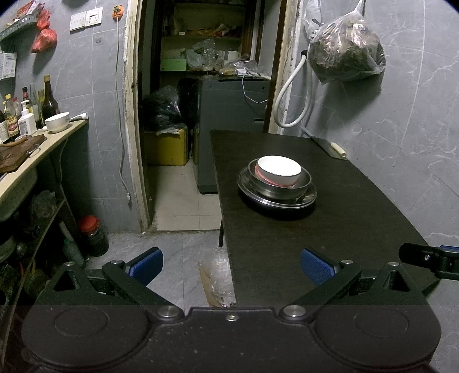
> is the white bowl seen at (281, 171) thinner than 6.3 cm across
nope
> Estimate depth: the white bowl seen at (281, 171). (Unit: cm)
38.4
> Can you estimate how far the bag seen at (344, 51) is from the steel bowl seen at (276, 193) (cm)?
50.2
